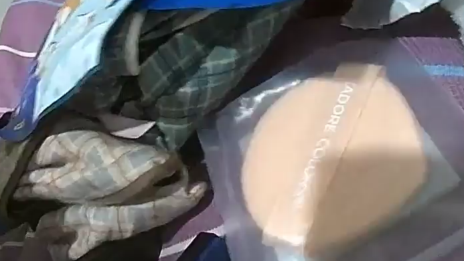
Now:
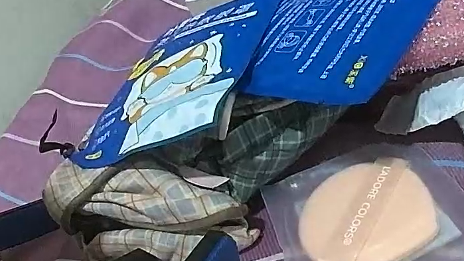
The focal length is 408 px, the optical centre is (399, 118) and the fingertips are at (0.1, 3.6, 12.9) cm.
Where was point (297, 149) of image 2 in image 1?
[235, 68]
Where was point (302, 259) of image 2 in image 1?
[247, 229]
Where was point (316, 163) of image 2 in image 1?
[265, 79]
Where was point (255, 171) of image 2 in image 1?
[184, 107]
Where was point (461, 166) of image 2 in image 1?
[459, 74]
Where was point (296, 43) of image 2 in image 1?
out of view
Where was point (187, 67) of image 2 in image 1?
out of view
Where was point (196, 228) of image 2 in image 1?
[122, 198]
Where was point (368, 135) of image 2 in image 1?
[334, 32]
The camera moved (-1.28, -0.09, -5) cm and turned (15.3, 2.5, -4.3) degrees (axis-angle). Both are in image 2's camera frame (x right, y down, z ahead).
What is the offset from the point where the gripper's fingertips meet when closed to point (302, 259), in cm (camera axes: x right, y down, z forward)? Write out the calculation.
Same point in image 1: (247, 229)
Lens distortion: large, but it has little effect on this depth
With the camera's turn undone = (247, 229) rotated by (-15.3, -2.5, 4.3) degrees = (194, 347)
Parallax in x = 194 - 302 = -108 px
Pixels from centre = 194 - 399 = -205 px
Depth = (focal length · move right - pixels from centre · move ahead) / parallax = (408 · (-1.28) - (-205) · (-5)) / (-108) = (-522.24 - 1025) / (-108) = -1547.24 / (-108) = 14.3 cm
Right of the camera ≈ -3.6 cm
Down from the camera ≈ 5.3 cm
From the fingertips = (right, down, depth) - fingertips = (-3.6, 5.3, 14.3) - (0.1, 3.6, 12.9) = (-3.7, 1.7, 1.4) cm
Between the fingers? no
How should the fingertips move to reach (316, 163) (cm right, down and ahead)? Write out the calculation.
Same point in image 1: (265, 79)
Lens distortion: small
With the camera's turn undone = (265, 79) rotated by (-15.3, -2.5, 4.3) degrees = (243, 178)
Parallax in x = 243 - 316 = -73 px
Pixels from centre = 243 - 399 = -156 px
Depth = (focal length · move right - pixels from centre · move ahead) / parallax = (408 · (-1.28) - (-156) · (-5)) / (-73) = (-522.24 - 780) / (-73) = -1302.24 / (-73) = 17.8 cm
Right of the camera = (x - centre x) · depth / focal length = (316 - 399) · 17.8 / 408 = -3.6 cm
Down from the camera = (y - centre y) · depth / focal length = (163 - 118) · 17.8 / 408 = 2.0 cm
From the fingertips = (right, down, depth) - fingertips = (-3.6, 2.0, 17.8) - (0.1, 3.6, 12.9) = (-3.7, -1.6, 4.9) cm
Between the fingers? no
